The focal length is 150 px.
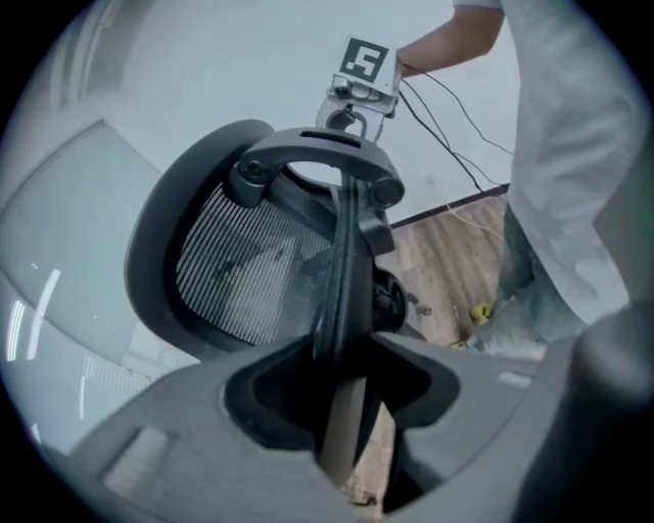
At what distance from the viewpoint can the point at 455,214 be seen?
99.9cm

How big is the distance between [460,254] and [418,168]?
647mm

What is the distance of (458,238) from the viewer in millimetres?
919

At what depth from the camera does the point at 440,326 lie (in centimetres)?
75.4

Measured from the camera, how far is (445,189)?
3.077ft

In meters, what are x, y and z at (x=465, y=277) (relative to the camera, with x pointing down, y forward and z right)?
(0.103, 0.790, 0.831)

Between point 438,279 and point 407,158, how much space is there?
80.6 centimetres

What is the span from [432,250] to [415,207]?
0.369 m

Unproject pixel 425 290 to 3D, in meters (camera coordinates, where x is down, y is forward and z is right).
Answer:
(0.194, 0.907, 0.603)

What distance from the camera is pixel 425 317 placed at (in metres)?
0.832

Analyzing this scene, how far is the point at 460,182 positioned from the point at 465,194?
125 millimetres

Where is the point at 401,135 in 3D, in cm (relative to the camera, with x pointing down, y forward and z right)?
(-73.9, 71.3, 40.0)

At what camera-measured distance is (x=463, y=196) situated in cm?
94.2

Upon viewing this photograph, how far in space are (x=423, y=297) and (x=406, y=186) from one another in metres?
0.776

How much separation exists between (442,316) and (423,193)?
859 mm

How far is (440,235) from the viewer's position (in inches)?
39.74

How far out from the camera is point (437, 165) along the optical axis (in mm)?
820

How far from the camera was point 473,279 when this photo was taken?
2.473 ft
